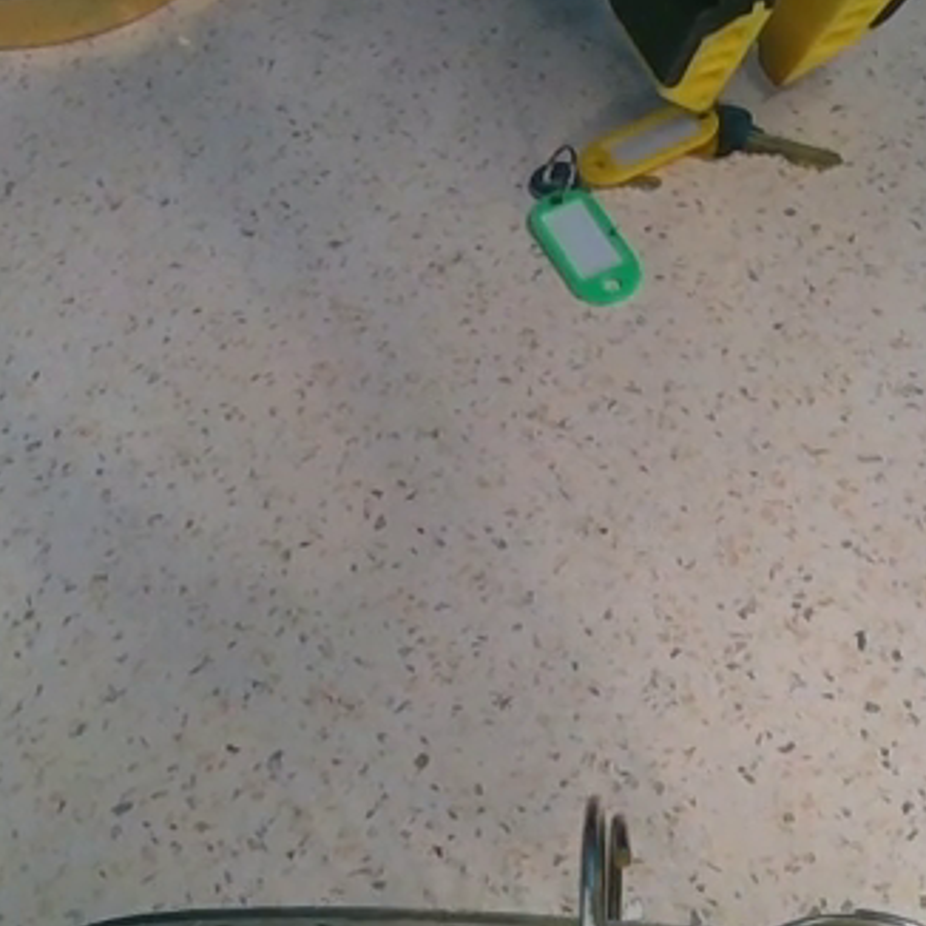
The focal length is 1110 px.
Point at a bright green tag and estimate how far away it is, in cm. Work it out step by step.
Location: (572, 228)
Opposite edges: (557, 266), (613, 227)
Span in pixels = √((613 − 557)² + (266 − 227)²) = 68 px
Actual span ≈ 2.2 cm
Depth = focal length × actual span / span in pixels = 1110 × 2.2 / 68 = 35.9 cm
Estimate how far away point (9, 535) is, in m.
0.311
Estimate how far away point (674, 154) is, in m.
0.355
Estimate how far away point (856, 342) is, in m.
0.315
